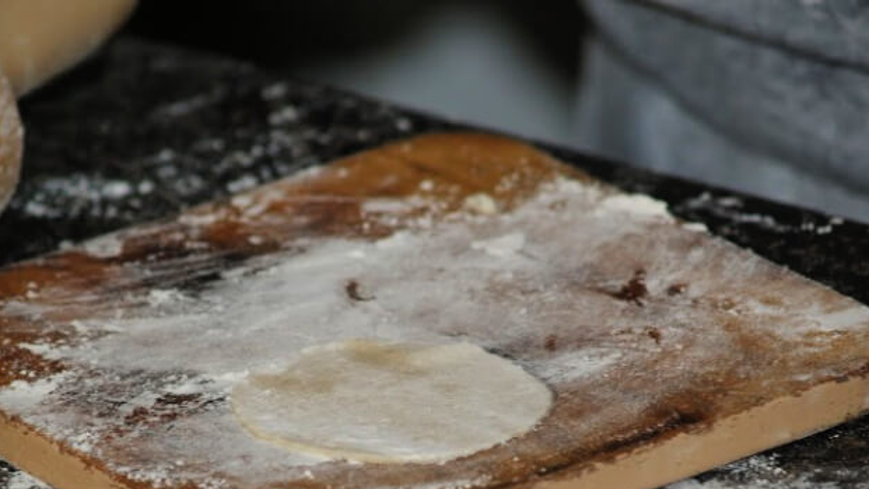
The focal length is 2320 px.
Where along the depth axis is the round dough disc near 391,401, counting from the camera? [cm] Approximately 61.8 cm.
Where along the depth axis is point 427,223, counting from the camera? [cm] Approximately 74.1 cm.
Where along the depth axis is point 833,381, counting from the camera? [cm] Approximately 62.9 cm.
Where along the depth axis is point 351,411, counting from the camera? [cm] Approximately 61.3 cm.
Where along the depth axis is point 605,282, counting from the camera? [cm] Approximately 69.2 cm.
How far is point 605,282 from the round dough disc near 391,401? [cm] It comes to 10.5 cm.
